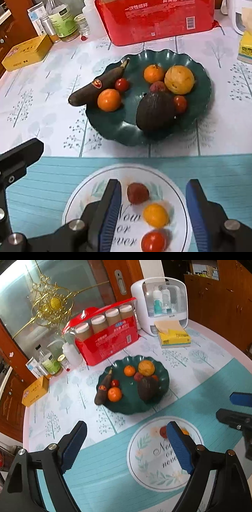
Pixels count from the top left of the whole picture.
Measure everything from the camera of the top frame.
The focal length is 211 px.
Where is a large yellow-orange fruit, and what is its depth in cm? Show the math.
Position in the image: (179, 79)
Endpoints: (179, 64), (179, 95)
Size in the image = 95 − 64 = 31 px
Actual size ≈ 5.5 cm
Depth = focal length × actual size ÷ size in the image = 211 × 5.5 ÷ 31 = 37.4 cm
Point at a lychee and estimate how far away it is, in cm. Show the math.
Position in the image: (137, 192)
Endpoints: (127, 197), (147, 189)
Size in the image = √((147 − 127)² + (197 − 189)²) = 22 px
Actual size ≈ 3.1 cm
Depth = focal length × actual size ÷ size in the image = 211 × 3.1 ÷ 22 = 29.7 cm
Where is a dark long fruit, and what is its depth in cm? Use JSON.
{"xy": [97, 88], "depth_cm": 38.4}
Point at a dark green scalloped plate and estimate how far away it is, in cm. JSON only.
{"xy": [187, 122], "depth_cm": 33.8}
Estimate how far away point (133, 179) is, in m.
0.322
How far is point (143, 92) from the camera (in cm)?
41.0
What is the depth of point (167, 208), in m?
0.288
